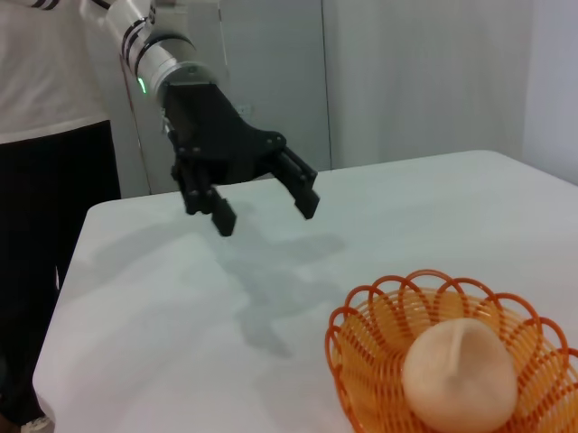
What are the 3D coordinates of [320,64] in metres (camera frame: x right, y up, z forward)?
(0.100, 0.619, 2.201)

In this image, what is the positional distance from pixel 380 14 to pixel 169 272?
1210mm

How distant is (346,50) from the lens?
1.881 meters

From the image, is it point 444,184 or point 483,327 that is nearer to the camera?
point 483,327

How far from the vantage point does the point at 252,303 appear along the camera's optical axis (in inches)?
18.99

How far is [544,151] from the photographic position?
2.631 ft

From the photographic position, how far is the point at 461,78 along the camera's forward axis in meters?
1.135

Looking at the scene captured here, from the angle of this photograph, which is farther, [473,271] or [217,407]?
[473,271]

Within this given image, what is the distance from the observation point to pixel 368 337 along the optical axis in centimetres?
35.0

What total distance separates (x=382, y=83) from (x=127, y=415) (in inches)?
54.37

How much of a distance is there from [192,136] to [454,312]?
0.223 metres

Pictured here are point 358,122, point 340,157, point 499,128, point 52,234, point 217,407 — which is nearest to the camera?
point 217,407

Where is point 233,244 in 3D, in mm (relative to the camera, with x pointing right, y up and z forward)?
(-68, -28, 600)

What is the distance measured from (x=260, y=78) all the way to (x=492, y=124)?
1.321m

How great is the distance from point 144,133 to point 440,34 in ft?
4.200

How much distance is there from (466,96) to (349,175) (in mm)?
464

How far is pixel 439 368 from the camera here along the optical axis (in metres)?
0.290

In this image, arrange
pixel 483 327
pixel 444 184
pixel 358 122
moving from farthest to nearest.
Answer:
pixel 358 122 > pixel 444 184 > pixel 483 327

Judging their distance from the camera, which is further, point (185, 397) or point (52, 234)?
point (52, 234)

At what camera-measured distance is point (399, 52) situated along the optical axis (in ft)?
4.698

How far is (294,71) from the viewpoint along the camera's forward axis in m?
2.203

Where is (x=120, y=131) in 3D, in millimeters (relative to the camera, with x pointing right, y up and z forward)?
(-665, 332, 2095)

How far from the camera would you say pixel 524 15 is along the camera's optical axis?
0.908m
